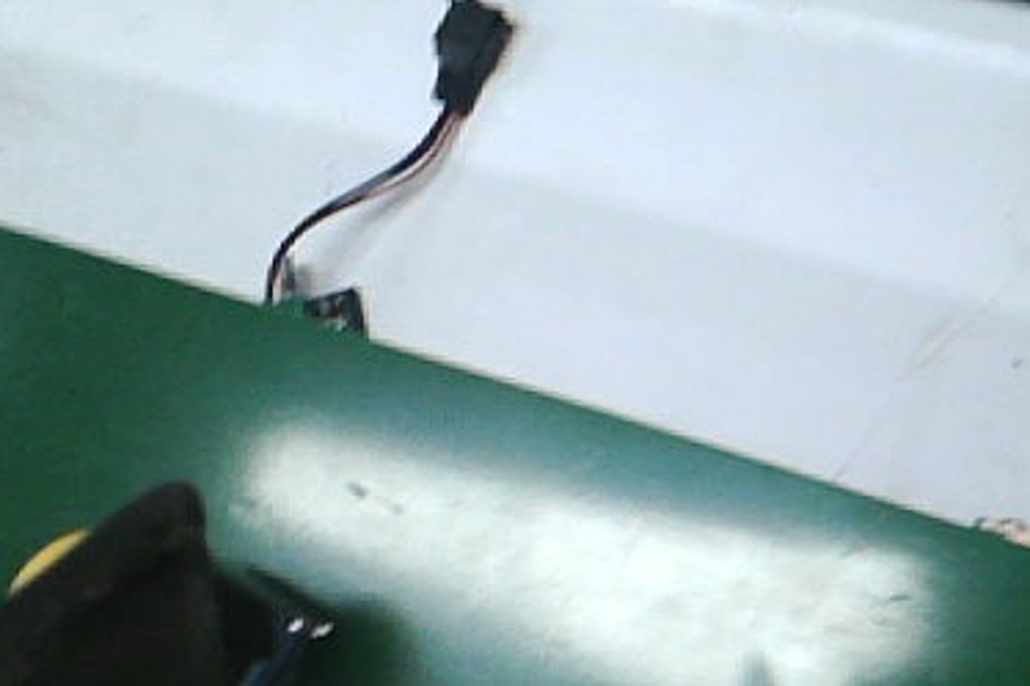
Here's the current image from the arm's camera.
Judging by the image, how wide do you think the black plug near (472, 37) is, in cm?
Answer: 2.2 cm
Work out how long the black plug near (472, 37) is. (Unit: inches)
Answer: 1.4 in
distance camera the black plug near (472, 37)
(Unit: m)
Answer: 0.447 m
